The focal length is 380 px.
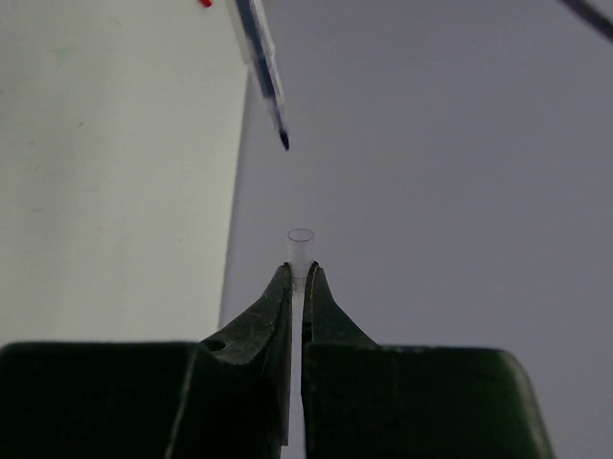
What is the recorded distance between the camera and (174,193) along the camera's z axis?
0.522 meters

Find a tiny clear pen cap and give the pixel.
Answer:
(302, 243)

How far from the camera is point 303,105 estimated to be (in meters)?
0.677

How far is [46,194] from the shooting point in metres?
0.337

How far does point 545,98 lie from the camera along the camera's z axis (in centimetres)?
57.2

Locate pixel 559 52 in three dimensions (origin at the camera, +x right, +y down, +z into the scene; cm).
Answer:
(37.9, -27.1, 57.4)

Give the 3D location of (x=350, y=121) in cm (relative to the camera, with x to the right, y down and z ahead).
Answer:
(6.3, -18.4, 65.3)

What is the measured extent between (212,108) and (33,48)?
0.296m

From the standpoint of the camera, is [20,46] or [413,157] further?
[413,157]

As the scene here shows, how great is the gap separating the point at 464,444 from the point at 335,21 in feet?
2.492

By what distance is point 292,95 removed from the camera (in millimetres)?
684

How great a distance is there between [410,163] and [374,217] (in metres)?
0.106

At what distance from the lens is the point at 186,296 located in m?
0.566

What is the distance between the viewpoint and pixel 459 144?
0.603m

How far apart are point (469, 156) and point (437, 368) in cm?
62.5

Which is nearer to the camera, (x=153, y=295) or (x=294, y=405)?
(x=294, y=405)

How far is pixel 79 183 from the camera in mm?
370

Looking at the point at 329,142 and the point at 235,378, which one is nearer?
the point at 235,378
